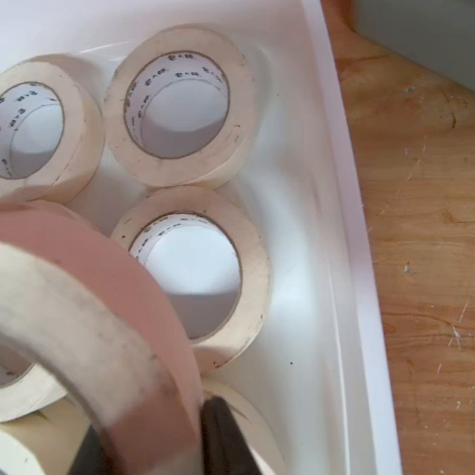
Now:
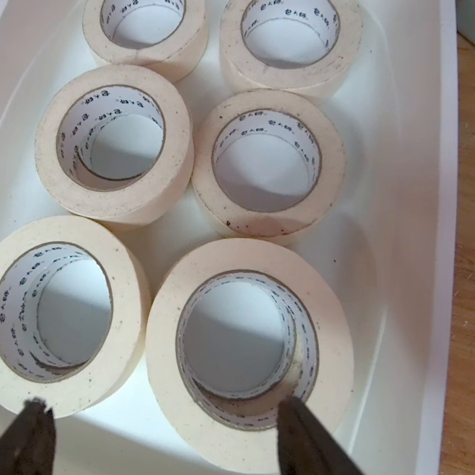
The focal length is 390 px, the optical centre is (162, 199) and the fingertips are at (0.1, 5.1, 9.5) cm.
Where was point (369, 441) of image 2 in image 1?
out of view
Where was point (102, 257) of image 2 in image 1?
[13, 472]
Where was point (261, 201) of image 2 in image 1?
[199, 315]
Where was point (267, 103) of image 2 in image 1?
[168, 207]
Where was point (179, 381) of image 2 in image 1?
out of view
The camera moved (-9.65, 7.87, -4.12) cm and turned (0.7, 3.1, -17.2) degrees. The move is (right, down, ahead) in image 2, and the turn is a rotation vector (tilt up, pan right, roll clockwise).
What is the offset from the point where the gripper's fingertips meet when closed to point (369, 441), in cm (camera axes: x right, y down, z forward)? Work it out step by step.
Same point in image 1: out of view, so can't triangulate
Depth ≈ 22.7 cm
Right of the camera ≈ 12.1 cm
Down from the camera ≈ 13.2 cm
From the fingertips = (right, down, depth) - fingertips = (12.1, 13.2, 22.7) - (0.1, 5.1, 9.5) = (12.0, 8.1, 13.2) cm
Would the fingertips close on that exact spot? no
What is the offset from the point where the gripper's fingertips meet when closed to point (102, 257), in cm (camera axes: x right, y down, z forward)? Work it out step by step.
Same point in image 1: (13, 472)
Lens distortion: small
Without the rotation = (13, 472) rotated by (-0.7, -3.1, 17.2) degrees = (-91, 425)
Parallax in x = -91 - 102 = -193 px
Pixels from centre = -91 - 162 = -253 px
Depth = (focal length * move right - pixels from centre * move ahead) / parallax = (390 * (-9.65) - (-253) * (-4.12)) / (-193) = (-3763.5 - 1042.36) / (-193) = -4805.86 / (-193) = 24.9 cm
Right of the camera ≈ -3.8 cm
Down from the camera ≈ 3.4 cm
From the fingertips = (right, down, depth) - fingertips = (-3.8, 3.4, 24.9) - (0.1, 5.1, 9.5) = (-3.9, -1.7, 15.4) cm
Would the fingertips close on that exact spot? no
